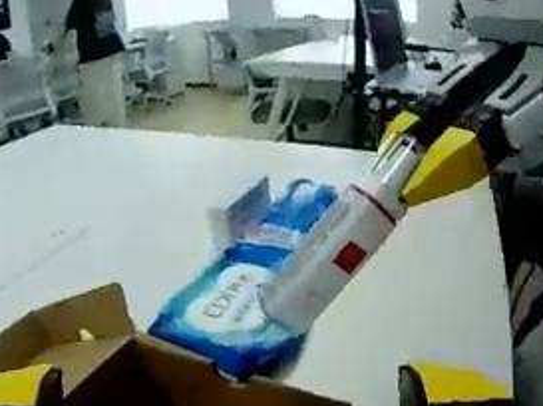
Should the white bottle be slid right or left to be centred horizontally, assuming the camera doesn't move? left
width of the white bottle less than 0.7 in? Write 1 for yes and 0 for no. 0
